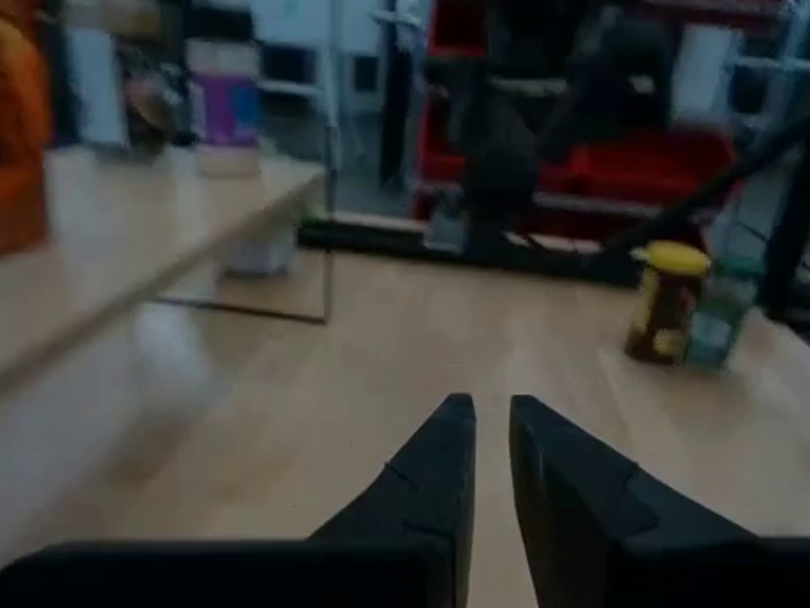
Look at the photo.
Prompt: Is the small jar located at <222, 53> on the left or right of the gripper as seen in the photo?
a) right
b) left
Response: b

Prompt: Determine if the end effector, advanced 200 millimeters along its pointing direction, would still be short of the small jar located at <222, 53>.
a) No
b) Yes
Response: b

